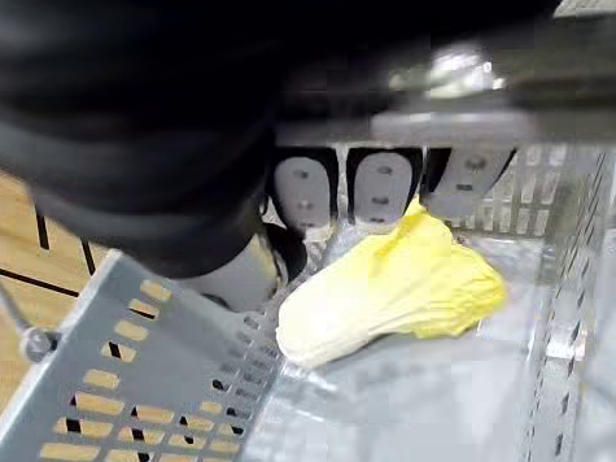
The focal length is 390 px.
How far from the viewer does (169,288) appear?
0.229 meters

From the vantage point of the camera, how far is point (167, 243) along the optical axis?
0.232 ft

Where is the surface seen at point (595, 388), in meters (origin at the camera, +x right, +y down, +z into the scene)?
(0.089, 0.049, 0.117)

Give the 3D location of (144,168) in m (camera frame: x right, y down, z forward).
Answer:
(-0.023, -0.009, 0.056)

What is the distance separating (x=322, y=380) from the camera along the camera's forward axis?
0.312 m

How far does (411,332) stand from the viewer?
29.6 centimetres

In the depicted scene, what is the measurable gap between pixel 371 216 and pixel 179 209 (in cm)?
5.4

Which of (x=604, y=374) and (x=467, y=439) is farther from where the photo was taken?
(x=467, y=439)

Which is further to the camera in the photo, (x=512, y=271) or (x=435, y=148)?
(x=512, y=271)

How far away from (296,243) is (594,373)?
0.102 m

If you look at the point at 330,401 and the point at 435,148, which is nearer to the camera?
the point at 435,148

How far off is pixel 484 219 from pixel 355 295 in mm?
117

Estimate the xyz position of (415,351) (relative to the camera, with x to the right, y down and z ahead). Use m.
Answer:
(0.082, 0.092, 0.294)

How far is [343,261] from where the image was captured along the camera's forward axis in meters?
0.305

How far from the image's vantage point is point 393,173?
90mm

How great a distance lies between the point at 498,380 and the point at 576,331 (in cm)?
13.3

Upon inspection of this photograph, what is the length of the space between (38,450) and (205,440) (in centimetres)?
11.8

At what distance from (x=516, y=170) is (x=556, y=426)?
0.163 metres

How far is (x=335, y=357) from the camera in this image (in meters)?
0.305

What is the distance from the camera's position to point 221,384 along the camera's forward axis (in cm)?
27.6

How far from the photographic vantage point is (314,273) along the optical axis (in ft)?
1.071
